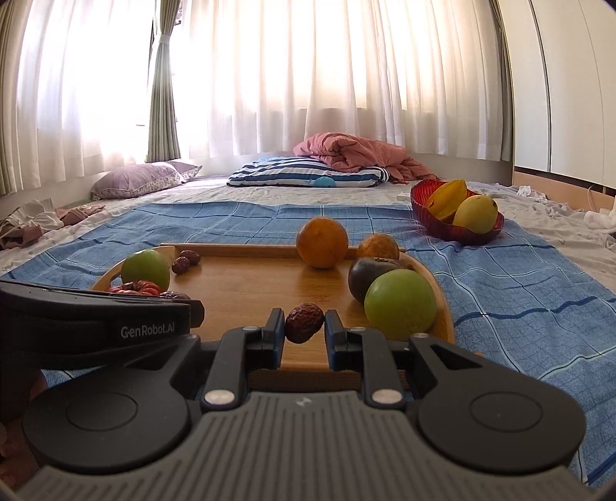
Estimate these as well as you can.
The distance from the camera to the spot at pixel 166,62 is 142.2 cm.
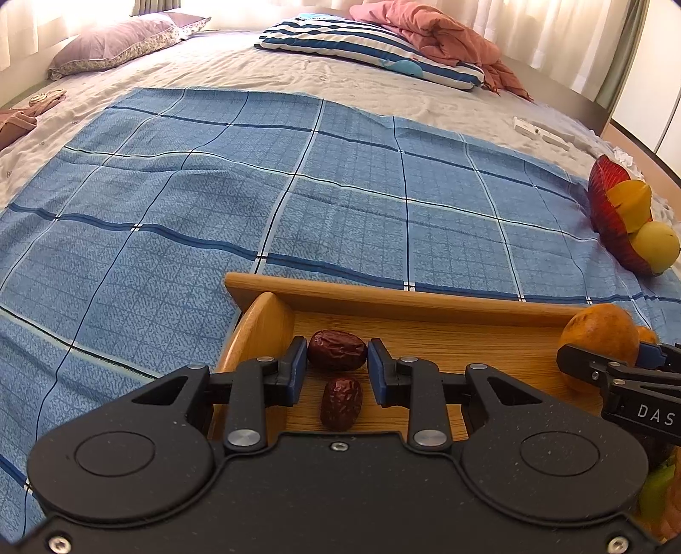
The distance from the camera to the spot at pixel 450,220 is 28.9 cm.
